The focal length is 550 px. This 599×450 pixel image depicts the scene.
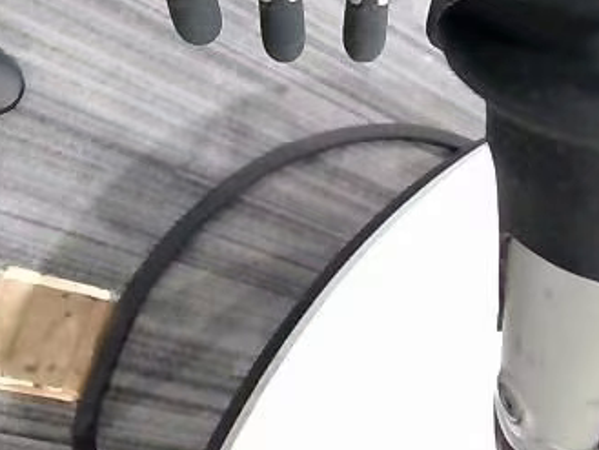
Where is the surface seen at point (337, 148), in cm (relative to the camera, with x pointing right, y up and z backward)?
(4.4, 8.7, -61.1)

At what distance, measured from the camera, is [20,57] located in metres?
0.506

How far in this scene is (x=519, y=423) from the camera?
96 millimetres

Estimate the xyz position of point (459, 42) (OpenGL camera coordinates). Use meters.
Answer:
(0.021, 0.024, -0.070)

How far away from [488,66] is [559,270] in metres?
0.029

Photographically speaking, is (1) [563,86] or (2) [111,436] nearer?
(1) [563,86]

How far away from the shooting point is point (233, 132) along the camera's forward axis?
0.573m

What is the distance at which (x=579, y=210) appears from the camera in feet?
0.216

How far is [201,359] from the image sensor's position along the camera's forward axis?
22.34 inches

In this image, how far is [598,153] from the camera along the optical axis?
60mm

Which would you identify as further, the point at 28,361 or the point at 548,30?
the point at 28,361

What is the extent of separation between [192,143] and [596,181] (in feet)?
1.715

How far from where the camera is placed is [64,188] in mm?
523

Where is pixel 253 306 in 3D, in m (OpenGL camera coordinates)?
(-0.046, -0.085, -0.588)

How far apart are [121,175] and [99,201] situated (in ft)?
0.101

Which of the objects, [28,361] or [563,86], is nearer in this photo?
[563,86]

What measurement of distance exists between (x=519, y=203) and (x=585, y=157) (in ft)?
0.044

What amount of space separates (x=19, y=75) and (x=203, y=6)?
0.404m

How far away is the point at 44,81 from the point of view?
51.3 centimetres

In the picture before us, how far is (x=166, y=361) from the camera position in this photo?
55.7cm

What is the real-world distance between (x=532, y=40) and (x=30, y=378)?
1.797 feet
